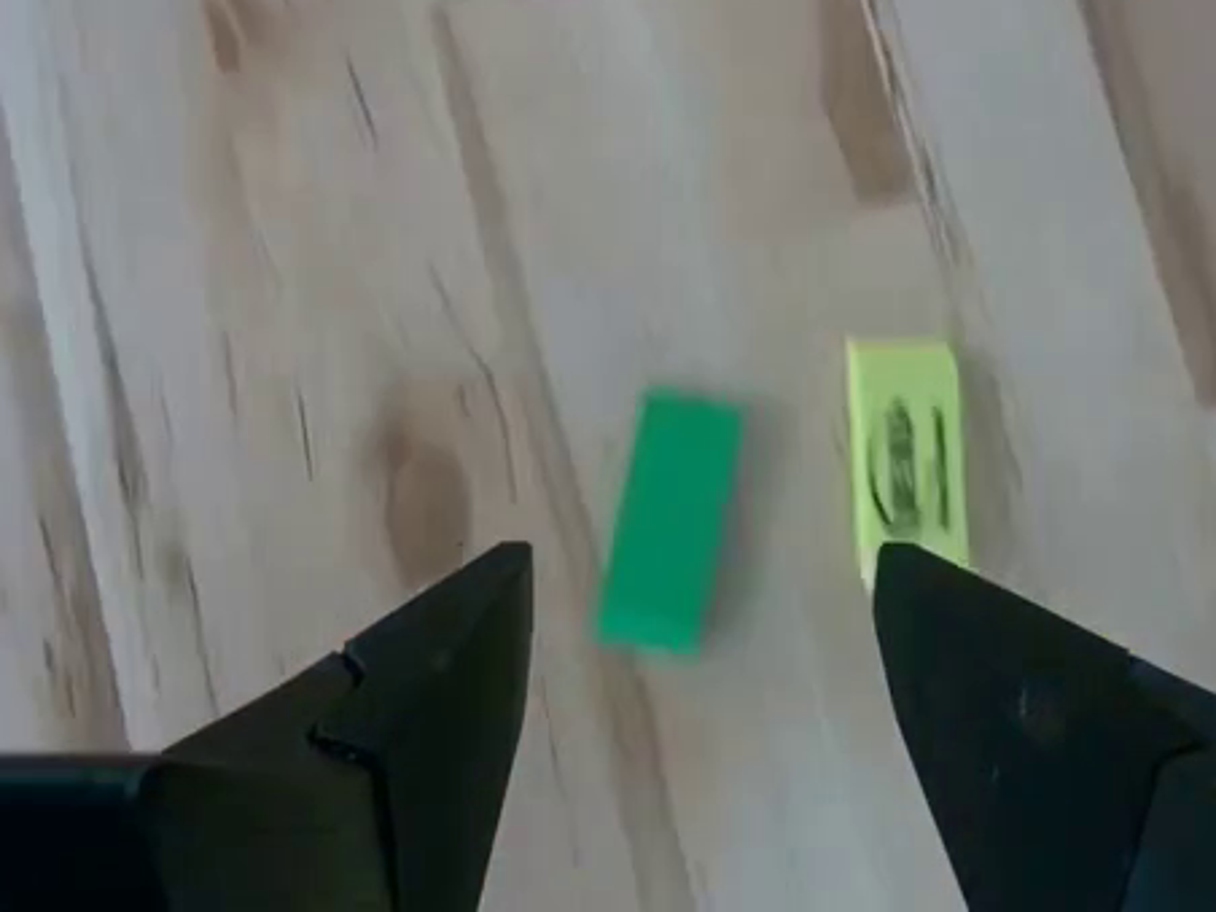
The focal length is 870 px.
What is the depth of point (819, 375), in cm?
17.4
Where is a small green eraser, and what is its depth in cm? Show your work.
Location: (655, 593)
Edges: (645, 648), (696, 397)
Apparent span = √((696 − 645)² + (648 − 397)²) = 256 px
Physical span ≈ 4.9 cm
Depth = focal length × physical span / apparent span = 870 × 4.9 / 256 = 16.7 cm
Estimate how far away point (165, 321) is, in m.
0.174
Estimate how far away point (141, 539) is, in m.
0.171
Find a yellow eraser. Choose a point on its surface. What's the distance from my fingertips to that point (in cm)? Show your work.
Where the fingertips would meet: at (722, 588), depth ≈ 11.0 cm
Yellow eraser: at (907, 402), depth ≈ 17.0 cm
Ahead = object depth − fingertip depth = 17.0 − 11.0 = 6.0 cm
Right of the fingertips ≈ 4.2 cm
Down from the fingertips ≈ -2.6 cm
Distance = √(ahead² + right² + down²) = √(6.0² + 4.2² + (-2.6)²) = 7.8 cm
